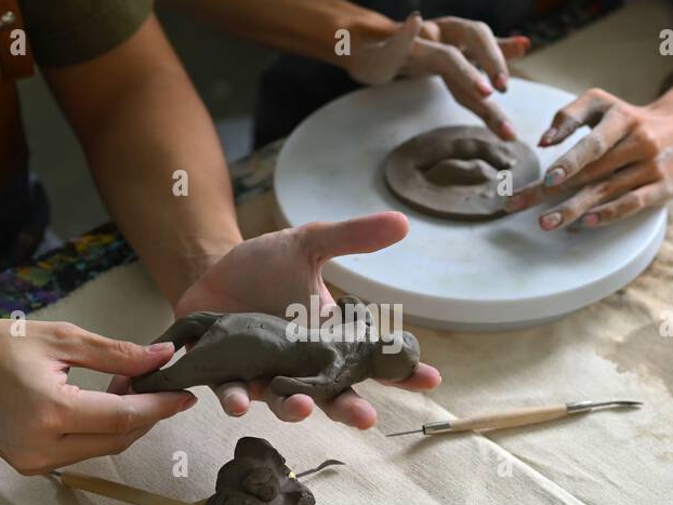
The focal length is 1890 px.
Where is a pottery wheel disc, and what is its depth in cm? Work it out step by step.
Pixel: (447, 247)
Endpoints: (284, 145), (621, 287)
Span in pixels = √((621 − 284)² + (287 − 145)²) = 366 px
Real span ≈ 26.8 cm
Distance from the camera = focal length × real span / span in pixels = 1890 × 26.8 / 366 = 138.4 cm
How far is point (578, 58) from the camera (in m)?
1.646
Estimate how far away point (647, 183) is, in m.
1.427
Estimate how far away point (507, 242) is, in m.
1.383
